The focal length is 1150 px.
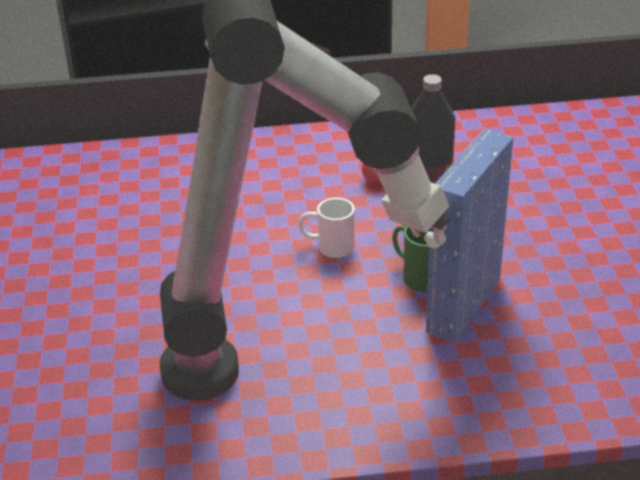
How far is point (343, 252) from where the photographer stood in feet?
6.88

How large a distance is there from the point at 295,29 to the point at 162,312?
192.2 centimetres

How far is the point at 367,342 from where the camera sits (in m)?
1.92

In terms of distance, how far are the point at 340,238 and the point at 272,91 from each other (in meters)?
0.53

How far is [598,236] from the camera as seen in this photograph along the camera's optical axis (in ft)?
7.00

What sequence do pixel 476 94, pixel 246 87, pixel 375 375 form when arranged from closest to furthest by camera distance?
1. pixel 246 87
2. pixel 375 375
3. pixel 476 94

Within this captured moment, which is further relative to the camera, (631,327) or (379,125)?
(631,327)

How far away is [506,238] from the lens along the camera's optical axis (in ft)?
7.00

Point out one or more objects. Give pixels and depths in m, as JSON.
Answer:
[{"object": "box", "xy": [469, 234], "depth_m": 1.812}]

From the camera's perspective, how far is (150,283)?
6.739 ft

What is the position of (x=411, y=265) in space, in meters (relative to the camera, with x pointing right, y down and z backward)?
(0.158, 0.044, -1.994)

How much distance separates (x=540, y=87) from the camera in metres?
2.55

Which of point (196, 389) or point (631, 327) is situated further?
point (631, 327)

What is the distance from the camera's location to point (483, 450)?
1.73 meters

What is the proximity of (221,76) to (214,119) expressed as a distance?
0.07m

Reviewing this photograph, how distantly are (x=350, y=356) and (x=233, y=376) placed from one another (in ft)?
0.65

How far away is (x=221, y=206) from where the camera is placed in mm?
1632

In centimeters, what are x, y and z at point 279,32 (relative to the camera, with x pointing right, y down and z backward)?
(-5.1, -26.4, -146.4)
